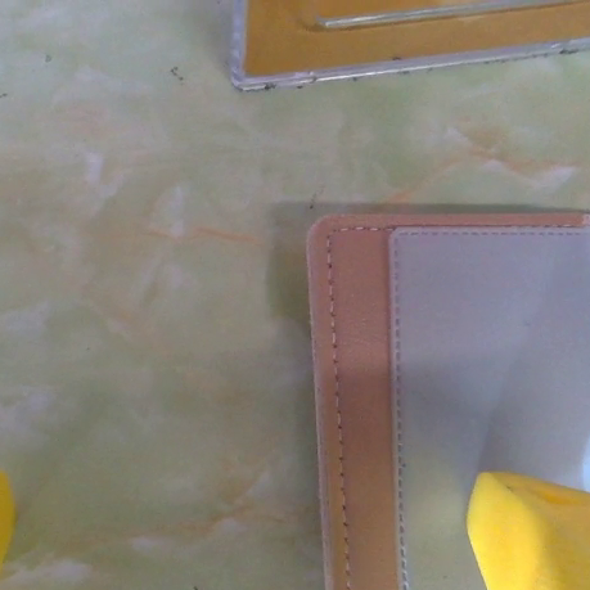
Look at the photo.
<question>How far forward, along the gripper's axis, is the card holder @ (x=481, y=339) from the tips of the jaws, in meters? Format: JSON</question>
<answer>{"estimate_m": 0.020}</answer>
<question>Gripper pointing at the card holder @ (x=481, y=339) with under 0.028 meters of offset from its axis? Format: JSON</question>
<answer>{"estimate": false}</answer>
